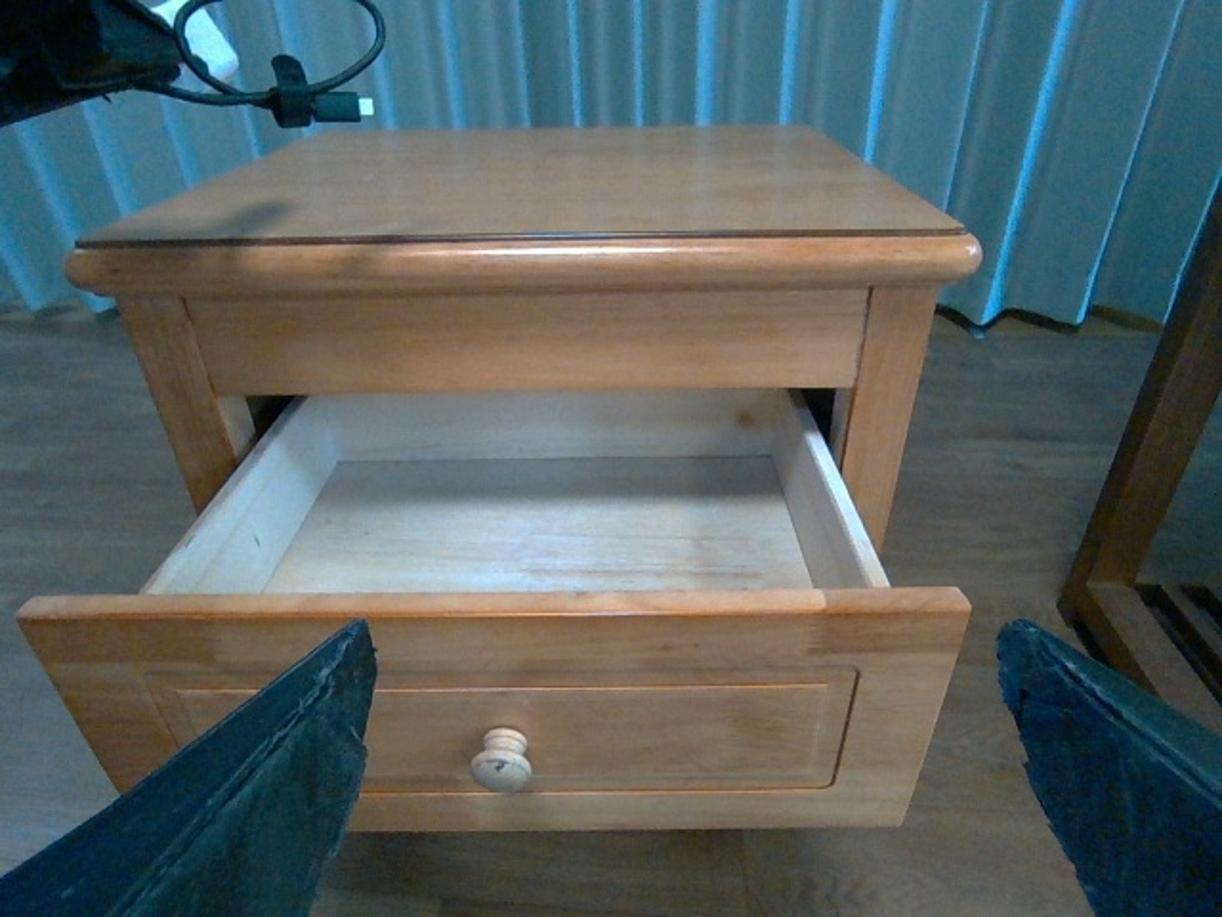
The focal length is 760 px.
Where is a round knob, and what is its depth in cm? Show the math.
Location: (503, 757)
Endpoints: (501, 728), (501, 791)
Apparent size = 791 - 728 = 63 px
Real size ≈ 2.5 cm
Distance = focal length × real size / apparent size = 760 × 2.5 / 63 = 30.2 cm
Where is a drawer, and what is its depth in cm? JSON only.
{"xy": [631, 715], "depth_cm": 31.8}
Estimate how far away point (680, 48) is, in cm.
139.6
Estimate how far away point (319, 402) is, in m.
0.531
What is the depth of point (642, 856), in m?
0.623
